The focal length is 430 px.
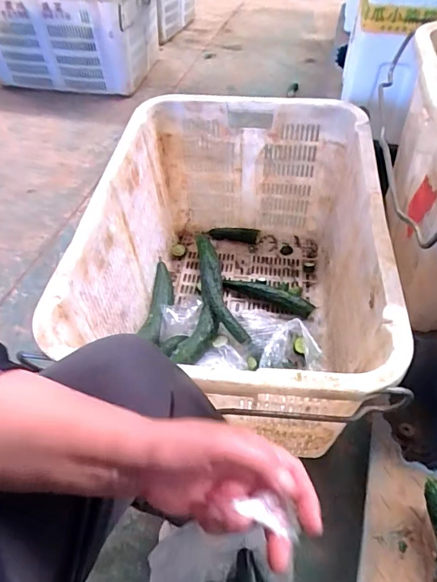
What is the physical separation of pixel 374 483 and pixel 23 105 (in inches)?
65.28

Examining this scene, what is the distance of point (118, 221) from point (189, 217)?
1.198ft

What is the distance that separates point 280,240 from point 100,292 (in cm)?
57.9

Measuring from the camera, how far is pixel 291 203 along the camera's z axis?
1100mm

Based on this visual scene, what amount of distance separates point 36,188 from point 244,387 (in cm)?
103.9

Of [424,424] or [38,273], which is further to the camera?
[38,273]

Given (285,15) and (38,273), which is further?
(285,15)

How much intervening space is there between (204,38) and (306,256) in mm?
1352

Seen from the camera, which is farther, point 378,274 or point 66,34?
point 66,34

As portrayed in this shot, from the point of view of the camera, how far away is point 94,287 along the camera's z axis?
26.78 inches

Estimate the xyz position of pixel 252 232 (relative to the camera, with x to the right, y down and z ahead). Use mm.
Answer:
(90, -154, 1125)

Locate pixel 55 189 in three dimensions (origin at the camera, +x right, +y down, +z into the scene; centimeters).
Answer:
(-48.1, -30.0, 126.6)

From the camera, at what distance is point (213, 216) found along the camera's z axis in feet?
3.688

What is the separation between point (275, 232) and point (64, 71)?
3.136ft

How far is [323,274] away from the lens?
3.452 ft

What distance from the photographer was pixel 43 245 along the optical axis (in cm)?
112.2

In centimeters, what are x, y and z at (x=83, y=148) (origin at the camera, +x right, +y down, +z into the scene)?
(-46.3, -48.9, 147.1)

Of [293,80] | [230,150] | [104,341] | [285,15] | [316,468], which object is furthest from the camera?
[285,15]

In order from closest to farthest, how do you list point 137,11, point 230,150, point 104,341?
point 104,341 < point 230,150 < point 137,11

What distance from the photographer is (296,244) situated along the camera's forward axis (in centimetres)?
113.3

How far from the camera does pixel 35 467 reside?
0.301 m

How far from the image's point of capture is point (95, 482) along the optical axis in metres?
0.302

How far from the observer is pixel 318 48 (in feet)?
5.650
